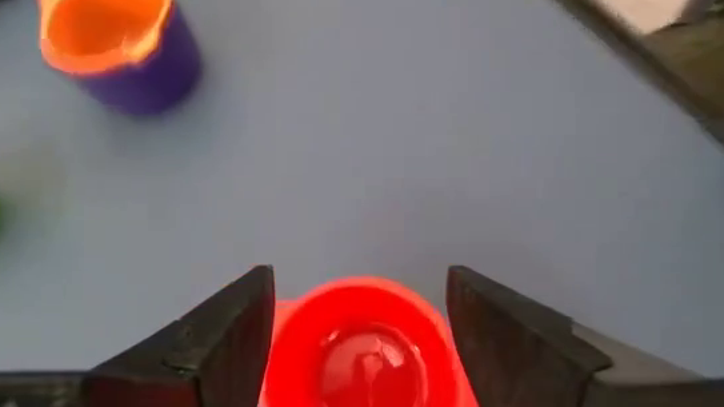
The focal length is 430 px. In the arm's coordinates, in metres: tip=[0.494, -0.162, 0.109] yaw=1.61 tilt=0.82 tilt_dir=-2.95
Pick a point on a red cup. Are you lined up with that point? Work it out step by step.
Red cup: at (358, 372)
Spot straight below the gripper: (381, 345)
Offset right in the image ≈ -0.011 m
Offset up in the image ≈ -0.012 m
Image right, in the arm's axes = (cos(yaw), sin(yaw)) = (cos(1.61), sin(1.61)) = (-0.039, 0.999)
Image up, in the arm's axes = (-sin(yaw), cos(yaw)) = (-0.999, -0.039)
Move = offset right · image right + offset up · image up = -0.011 · (-0.039, 0.999) + (-0.012) · (-0.999, -0.039) = (0.012, -0.011) m
New position = tip + move = (0.494, -0.162) + (0.012, -0.011) = (0.506, -0.173) m
Distance to move = √(0.012² + (-0.011)²) = 0.016 m
Lined up (within 0.02 m)? 0.016 < 0.02, so yes
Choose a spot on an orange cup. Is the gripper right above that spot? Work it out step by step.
Orange cup: at (106, 12)
Spot straight below the gripper: (381, 345)
Offset right in the image ≈ -0.155 m
Offset up in the image ≈ 0.197 m
Image right, in the arm's axes = (cos(yaw), sin(yaw)) = (cos(1.61), sin(1.61)) = (-0.039, 0.999)
Image up, in the arm's axes = (-sin(yaw), cos(yaw)) = (-0.999, -0.039)
Move = offset right · image right + offset up · image up = -0.155 · (-0.039, 0.999) + 0.197 · (-0.999, -0.039) = (-0.191, -0.163) m
New position = tip + move = (0.494, -0.162) + (-0.191, -0.163) = (0.303, -0.325) m
Distance to move = √((-0.191)² + (-0.163)²) = 0.251 m
Lined up (within 0.02 m)? 0.251 ≥ 0.02, so no
